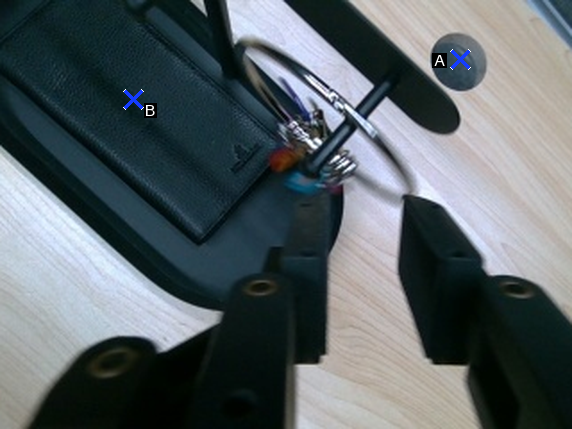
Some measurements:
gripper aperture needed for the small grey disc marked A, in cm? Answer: 4.7 cm
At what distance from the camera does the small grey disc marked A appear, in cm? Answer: 32.4 cm
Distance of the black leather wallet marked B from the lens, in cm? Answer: 28.3 cm
